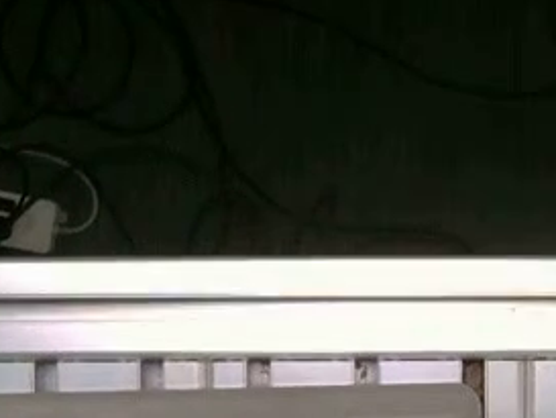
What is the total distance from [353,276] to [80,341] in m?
0.10

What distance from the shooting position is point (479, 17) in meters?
1.13

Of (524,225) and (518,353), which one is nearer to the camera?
(518,353)

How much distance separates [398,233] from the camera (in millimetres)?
1110

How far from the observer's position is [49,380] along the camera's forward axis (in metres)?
0.30

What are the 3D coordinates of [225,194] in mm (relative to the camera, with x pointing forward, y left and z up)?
(1143, 70, 17)

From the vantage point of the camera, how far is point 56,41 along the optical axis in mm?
1199

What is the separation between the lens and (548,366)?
0.932 feet

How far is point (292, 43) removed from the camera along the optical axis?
3.788 feet

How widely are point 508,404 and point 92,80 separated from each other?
0.99m

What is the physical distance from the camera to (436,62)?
3.708ft

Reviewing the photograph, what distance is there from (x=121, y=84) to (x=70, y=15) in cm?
11.9

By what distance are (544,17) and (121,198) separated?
0.64 m

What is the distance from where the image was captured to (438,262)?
29.3 centimetres

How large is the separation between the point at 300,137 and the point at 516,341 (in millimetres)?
867

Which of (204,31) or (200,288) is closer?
(200,288)

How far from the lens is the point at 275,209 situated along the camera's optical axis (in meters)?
1.13

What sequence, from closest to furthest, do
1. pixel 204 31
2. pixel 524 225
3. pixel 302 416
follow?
1. pixel 302 416
2. pixel 524 225
3. pixel 204 31

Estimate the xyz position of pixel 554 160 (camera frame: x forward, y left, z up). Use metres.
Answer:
(1.101, -0.384, 0.069)

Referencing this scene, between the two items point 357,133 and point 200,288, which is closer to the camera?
point 200,288

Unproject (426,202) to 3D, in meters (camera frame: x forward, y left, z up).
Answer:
(1.110, -0.206, 0.008)

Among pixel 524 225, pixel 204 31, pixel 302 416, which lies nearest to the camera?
pixel 302 416

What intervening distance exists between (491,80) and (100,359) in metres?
0.92
